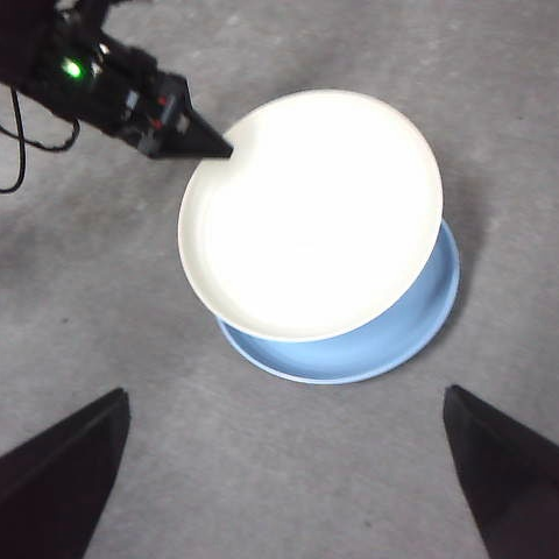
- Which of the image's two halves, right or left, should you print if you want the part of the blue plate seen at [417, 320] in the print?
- right
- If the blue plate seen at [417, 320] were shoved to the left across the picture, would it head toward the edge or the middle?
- the middle
